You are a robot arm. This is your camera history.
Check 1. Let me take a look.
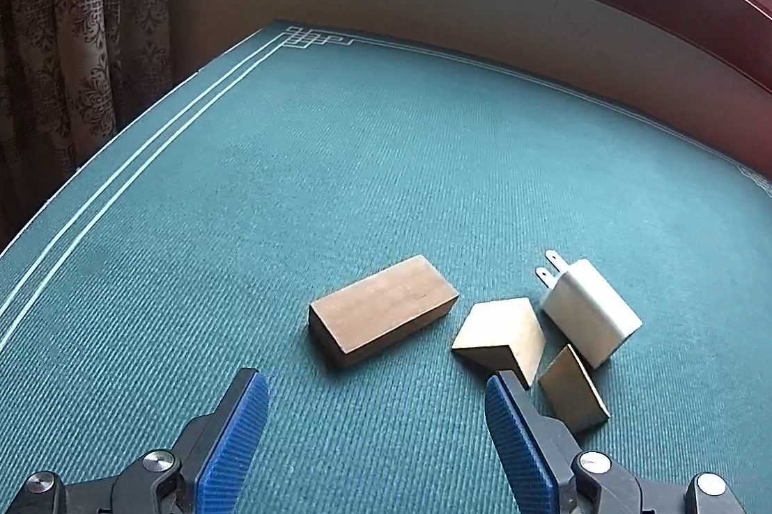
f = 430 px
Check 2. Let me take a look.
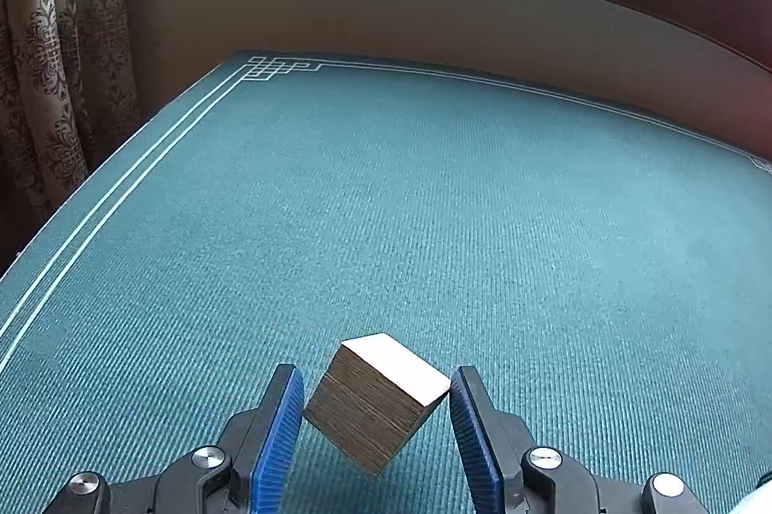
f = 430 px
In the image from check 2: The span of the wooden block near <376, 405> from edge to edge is 3 centimetres.
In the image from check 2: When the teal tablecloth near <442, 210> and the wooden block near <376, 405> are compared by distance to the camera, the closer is the wooden block.
